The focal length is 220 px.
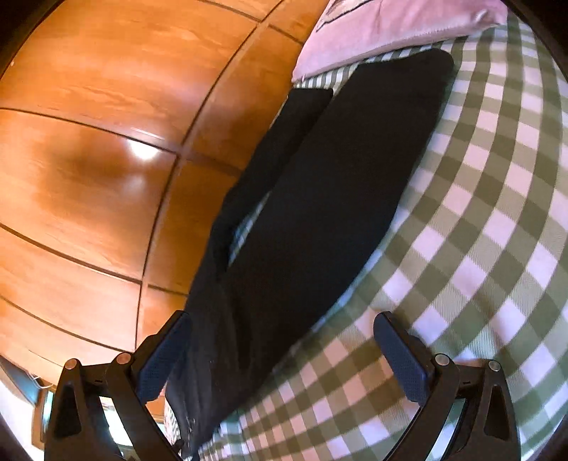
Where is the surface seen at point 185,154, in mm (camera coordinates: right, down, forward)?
(-227, -216, 455)

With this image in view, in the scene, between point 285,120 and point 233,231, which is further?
point 233,231

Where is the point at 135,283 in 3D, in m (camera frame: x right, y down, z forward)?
(-0.435, 0.114, 0.546)

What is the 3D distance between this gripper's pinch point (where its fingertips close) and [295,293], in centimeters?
5.0

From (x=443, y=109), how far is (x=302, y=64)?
0.936ft

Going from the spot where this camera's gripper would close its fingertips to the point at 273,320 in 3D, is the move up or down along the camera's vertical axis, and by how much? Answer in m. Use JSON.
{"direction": "down", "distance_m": 0.030}

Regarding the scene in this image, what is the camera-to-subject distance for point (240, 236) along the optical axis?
0.337 m

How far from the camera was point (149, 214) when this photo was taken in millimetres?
486

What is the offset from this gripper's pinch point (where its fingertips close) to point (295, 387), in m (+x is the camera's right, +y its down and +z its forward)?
(0.011, 0.077, 0.020)

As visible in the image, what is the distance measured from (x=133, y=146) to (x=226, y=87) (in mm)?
263

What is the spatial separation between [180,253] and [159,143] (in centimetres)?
29.7

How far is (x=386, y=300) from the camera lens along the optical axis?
0.375 feet

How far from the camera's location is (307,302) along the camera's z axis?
0.545 feet

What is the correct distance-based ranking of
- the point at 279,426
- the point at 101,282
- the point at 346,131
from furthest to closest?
the point at 101,282, the point at 346,131, the point at 279,426

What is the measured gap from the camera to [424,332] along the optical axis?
8.7cm

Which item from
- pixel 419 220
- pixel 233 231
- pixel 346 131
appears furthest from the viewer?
pixel 233 231

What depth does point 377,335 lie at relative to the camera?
9.9 centimetres

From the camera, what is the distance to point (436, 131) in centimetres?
10.6

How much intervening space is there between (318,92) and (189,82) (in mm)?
343

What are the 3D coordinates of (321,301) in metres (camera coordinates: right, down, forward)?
(0.030, 0.042, 0.158)

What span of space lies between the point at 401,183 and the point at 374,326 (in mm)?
90

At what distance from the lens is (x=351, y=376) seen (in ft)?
0.373

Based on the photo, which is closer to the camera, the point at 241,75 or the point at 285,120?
the point at 285,120

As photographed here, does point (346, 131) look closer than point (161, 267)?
Yes

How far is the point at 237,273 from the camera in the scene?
26.6 centimetres

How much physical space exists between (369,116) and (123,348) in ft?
3.206

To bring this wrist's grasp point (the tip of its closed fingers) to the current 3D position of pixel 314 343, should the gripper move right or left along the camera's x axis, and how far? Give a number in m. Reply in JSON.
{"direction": "right", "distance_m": 0.024}
